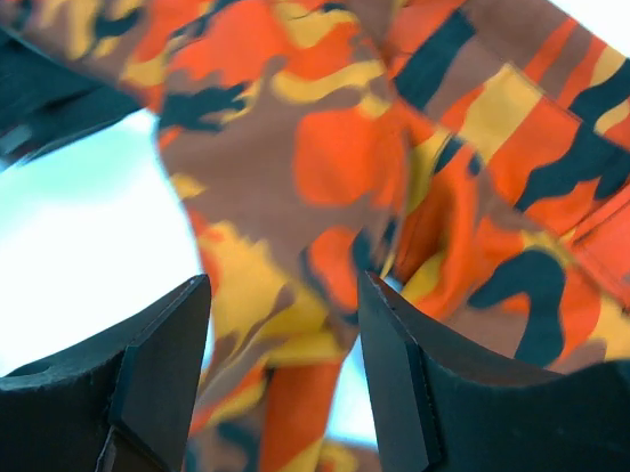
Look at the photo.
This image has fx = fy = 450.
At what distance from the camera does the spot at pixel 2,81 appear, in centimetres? 24.6cm
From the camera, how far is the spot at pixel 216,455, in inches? 9.5in
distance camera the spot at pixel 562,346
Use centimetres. 27.1cm
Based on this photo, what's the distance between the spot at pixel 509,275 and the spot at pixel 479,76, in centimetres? 12.5cm
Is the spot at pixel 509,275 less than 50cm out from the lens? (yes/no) Yes
